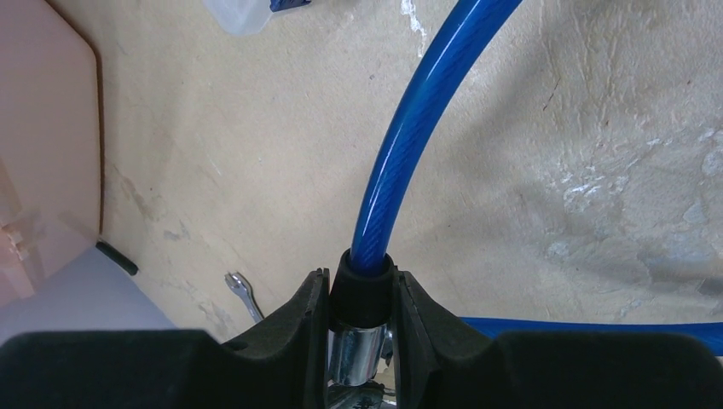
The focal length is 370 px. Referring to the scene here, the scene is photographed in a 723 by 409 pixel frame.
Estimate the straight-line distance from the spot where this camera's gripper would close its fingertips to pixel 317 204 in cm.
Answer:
11.5

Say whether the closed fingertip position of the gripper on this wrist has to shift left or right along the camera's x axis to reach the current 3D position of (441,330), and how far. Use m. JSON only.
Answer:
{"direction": "right", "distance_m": 0.018}

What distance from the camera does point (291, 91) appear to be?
211mm

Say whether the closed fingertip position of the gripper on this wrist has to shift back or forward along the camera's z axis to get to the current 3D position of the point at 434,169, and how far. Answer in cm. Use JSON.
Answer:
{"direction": "forward", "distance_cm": 4.2}

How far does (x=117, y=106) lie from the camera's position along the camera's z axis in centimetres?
32.3

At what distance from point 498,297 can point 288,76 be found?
17.5 centimetres

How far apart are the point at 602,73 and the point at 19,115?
0.358 m

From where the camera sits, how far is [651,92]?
0.415 ft

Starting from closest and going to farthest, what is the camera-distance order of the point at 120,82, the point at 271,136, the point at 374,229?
the point at 374,229
the point at 271,136
the point at 120,82

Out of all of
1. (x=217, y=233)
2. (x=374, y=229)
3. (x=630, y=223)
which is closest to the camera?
(x=374, y=229)

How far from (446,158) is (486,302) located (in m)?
0.097

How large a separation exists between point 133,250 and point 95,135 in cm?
23.7

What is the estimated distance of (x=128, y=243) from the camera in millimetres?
525

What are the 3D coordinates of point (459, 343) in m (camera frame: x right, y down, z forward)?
(0.018, 0.027, 0.074)

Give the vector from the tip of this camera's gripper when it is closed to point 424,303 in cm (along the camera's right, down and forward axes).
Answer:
(1.7, 0.0, -4.5)

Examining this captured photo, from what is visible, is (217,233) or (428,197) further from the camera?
(217,233)

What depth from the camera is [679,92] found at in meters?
0.123

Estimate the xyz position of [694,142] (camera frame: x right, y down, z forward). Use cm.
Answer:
(11.4, -2.3, 12.8)

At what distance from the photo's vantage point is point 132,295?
63.8 cm

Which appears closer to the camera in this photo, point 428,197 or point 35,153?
point 428,197

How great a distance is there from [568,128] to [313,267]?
0.706 feet

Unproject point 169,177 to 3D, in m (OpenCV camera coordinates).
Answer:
(-0.187, -0.030, 0.345)

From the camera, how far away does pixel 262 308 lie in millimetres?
405

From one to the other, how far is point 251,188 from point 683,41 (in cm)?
25.8

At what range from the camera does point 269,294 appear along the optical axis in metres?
0.373

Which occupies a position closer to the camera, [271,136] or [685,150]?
[685,150]

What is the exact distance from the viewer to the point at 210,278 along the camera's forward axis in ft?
1.421
